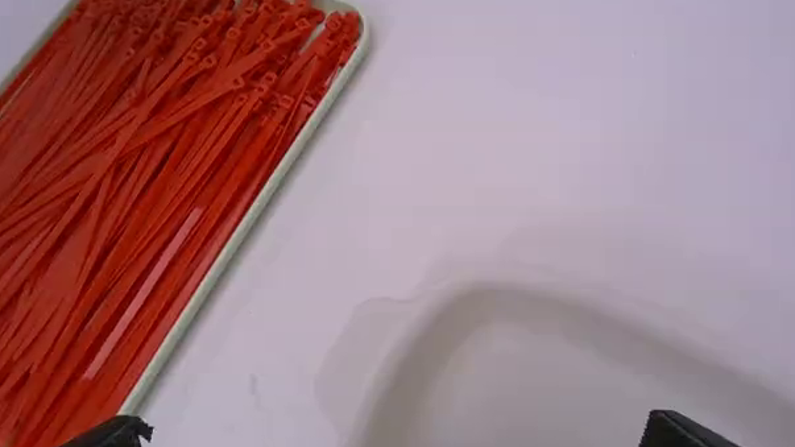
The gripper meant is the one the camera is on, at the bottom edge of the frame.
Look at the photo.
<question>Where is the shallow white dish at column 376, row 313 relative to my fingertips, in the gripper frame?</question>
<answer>left: 1.0 centimeters; down: 7.7 centimeters; forward: 16.6 centimeters</answer>
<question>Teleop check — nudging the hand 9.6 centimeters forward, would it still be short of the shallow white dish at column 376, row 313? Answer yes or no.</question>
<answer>yes</answer>
